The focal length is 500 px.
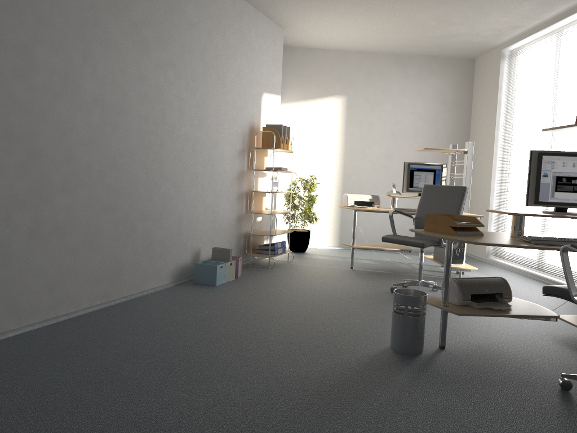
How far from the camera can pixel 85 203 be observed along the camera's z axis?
3598 mm

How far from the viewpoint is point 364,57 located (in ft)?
24.6

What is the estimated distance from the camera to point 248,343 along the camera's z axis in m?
3.14

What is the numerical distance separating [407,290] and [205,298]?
5.85 ft

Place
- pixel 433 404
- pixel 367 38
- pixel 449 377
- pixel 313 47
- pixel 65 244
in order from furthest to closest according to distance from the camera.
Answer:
pixel 313 47 > pixel 367 38 > pixel 65 244 > pixel 449 377 > pixel 433 404

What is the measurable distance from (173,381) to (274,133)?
151 inches

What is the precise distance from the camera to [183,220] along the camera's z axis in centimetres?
476

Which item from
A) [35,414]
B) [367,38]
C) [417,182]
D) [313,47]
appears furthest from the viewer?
[313,47]

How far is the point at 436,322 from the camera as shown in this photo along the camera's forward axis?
12.5 feet

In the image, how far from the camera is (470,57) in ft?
24.8

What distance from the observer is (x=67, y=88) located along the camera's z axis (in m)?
3.37

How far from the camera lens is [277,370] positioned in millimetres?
2728

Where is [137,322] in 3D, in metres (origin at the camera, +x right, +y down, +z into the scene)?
(-1.05, 0.74, 3.48)

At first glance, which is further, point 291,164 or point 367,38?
point 291,164

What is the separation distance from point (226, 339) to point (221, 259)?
1.87 m

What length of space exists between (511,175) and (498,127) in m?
0.77

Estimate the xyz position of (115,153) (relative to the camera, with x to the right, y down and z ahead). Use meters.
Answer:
(-1.33, -0.49, 3.84)

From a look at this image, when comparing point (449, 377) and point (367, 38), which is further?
point (367, 38)

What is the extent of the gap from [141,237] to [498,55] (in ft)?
18.1

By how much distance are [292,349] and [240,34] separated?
12.4 feet

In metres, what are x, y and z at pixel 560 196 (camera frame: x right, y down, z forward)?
(1.81, -0.13, 3.33)

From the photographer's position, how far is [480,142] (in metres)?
7.38

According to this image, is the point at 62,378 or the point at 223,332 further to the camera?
the point at 223,332
